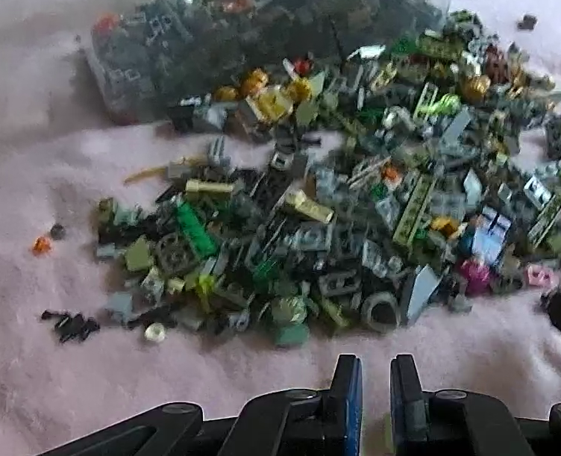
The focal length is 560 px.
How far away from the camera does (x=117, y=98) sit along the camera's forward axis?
1.016ft

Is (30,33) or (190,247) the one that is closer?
(190,247)

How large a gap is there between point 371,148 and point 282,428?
0.211 meters

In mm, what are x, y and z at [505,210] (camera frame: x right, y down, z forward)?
(109, -9, 257)

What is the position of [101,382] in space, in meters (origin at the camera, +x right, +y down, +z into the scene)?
(-0.072, 0.059, 0.206)

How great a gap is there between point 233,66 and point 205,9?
0.141ft

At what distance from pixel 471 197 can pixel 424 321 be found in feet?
0.247

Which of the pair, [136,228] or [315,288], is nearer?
[315,288]

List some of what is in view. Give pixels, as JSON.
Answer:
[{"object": "small green brick", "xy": [387, 432]}]

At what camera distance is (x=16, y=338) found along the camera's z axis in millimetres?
220

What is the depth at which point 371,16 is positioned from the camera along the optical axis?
1.114 ft

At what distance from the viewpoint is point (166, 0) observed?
0.275 meters

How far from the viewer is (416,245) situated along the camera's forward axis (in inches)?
9.54

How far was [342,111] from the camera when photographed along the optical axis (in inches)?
12.42

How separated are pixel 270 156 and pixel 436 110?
0.329 feet

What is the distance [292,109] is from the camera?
0.998 ft

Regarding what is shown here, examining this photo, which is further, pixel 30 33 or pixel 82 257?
pixel 30 33

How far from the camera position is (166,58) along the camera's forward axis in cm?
30.2
